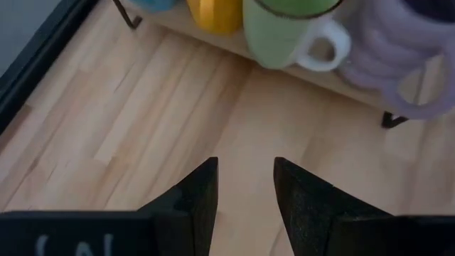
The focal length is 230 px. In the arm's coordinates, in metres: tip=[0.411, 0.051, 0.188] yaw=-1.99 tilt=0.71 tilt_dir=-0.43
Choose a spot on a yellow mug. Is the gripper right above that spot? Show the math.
Yellow mug: at (226, 18)
Going straight down, the gripper lands at: (237, 200)
Offset right in the picture ≈ -0.012 m
Offset up in the picture ≈ 0.192 m
Picture right, in the arm's axes = (cos(yaw), sin(yaw)) = (cos(-1.99), sin(-1.99)) = (-0.407, -0.913)
Picture up, in the arm's axes = (-sin(yaw), cos(yaw)) = (0.913, -0.407)
Move = offset right × picture right + offset up × picture up = -0.012 × (-0.407, -0.913) + 0.192 × (0.913, -0.407) = (0.180, -0.067) m
New position = tip + move = (0.411, 0.051) + (0.180, -0.067) = (0.591, -0.016) m
Length of the move = √(0.180² + (-0.067)²) = 0.192 m
Lined up (within 0.02 m)? 0.192 ≥ 0.02, so no
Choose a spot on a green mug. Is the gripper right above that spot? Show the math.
Green mug: at (285, 25)
Going straight down, the gripper lands at: (237, 200)
Offset right in the picture ≈ 0.040 m
Offset up in the picture ≈ 0.135 m
Picture right, in the arm's axes = (cos(yaw), sin(yaw)) = (cos(-1.99), sin(-1.99)) = (-0.407, -0.913)
Picture up, in the arm's axes = (-sin(yaw), cos(yaw)) = (0.913, -0.407)
Move = offset right × picture right + offset up × picture up = 0.040 × (-0.407, -0.913) + 0.135 × (0.913, -0.407) = (0.107, -0.091) m
New position = tip + move = (0.411, 0.051) + (0.107, -0.091) = (0.518, -0.040) m
Length of the move = √(0.107² + (-0.091)²) = 0.140 m
Lined up (within 0.02 m)? 0.140 ≥ 0.02, so no
